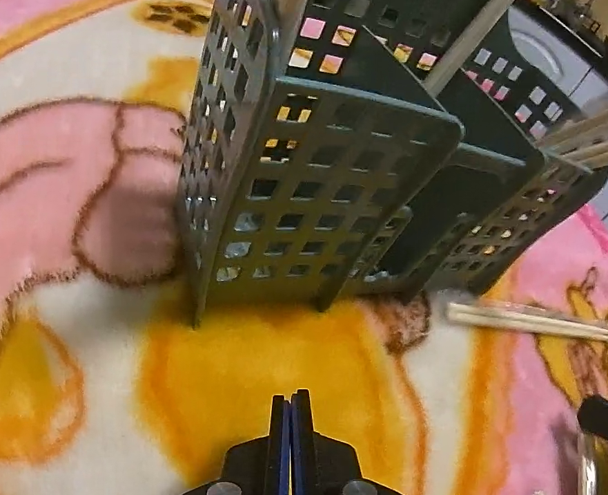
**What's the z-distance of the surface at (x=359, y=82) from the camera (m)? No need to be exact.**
0.16 meters

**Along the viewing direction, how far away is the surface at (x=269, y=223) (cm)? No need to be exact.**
14 centimeters

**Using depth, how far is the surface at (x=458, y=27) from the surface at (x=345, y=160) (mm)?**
109 millimeters

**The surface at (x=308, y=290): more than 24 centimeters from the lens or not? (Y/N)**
N

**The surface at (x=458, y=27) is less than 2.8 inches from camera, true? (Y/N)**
N

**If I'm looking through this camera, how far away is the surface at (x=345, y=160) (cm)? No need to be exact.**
12 centimeters

